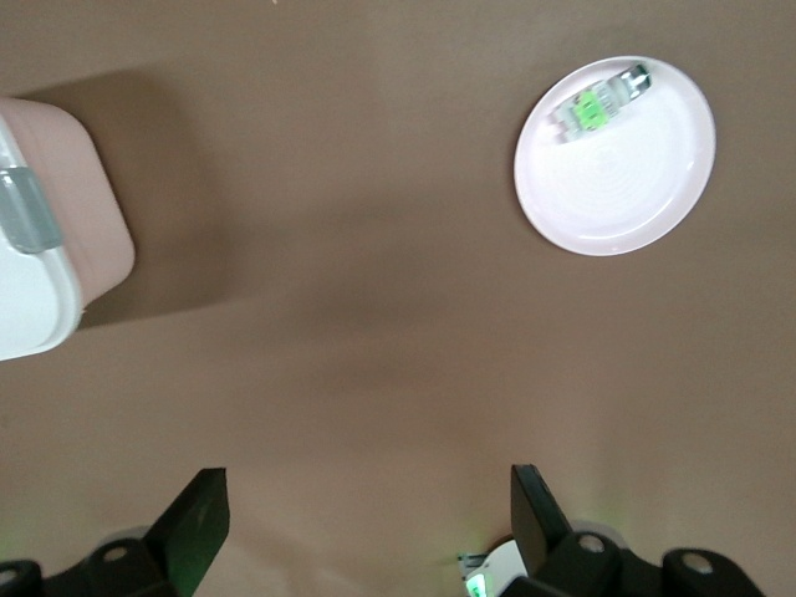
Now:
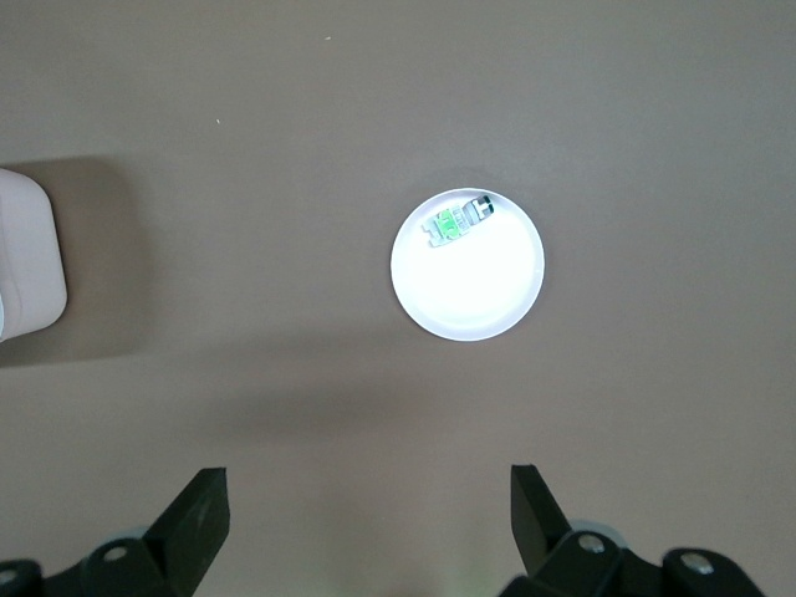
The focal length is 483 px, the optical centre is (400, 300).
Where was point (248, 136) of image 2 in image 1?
[315, 16]
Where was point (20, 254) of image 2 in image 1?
[75, 206]
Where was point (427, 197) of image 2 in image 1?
[558, 76]
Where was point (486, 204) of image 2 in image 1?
[643, 77]
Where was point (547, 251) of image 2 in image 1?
[719, 131]
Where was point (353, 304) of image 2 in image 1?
[467, 222]
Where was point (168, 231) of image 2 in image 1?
[234, 156]
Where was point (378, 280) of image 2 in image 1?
[498, 190]
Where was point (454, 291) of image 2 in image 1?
[592, 196]
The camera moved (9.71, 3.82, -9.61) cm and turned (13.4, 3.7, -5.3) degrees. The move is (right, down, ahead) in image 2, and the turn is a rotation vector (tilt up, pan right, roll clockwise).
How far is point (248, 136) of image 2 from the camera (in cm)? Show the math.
Same point in image 1: (315, 16)
Lens distortion: small
Without the rotation = (315, 16) rotated by (-13.4, -3.7, 5.3) degrees = (312, 142)
Parallax in x = 312 - 248 = 64 px
Pixels from centre = 312 - 400 = -88 px
Depth = (focal length · move right - pixels from centre · move ahead) / parallax = (483 · 9.71 - (-88) · (-9.61)) / 64 = (4689.93 - 845.68) / 64 = 3844.25 / 64 = 60.1 cm
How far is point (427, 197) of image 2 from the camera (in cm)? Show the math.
Same point in image 1: (558, 76)
Lens distortion: small
Without the rotation = (558, 76) rotated by (-13.4, -3.7, 5.3) degrees = (527, 217)
Parallax in x = 527 - 427 = 100 px
Pixels from centre = 527 - 400 = 127 px
Depth = (focal length · move right - pixels from centre · move ahead) / parallax = (483 · 9.71 - 127 · (-9.61)) / 100 = (4689.93 - (-1220.47)) / 100 = 5910.4 / 100 = 59.1 cm
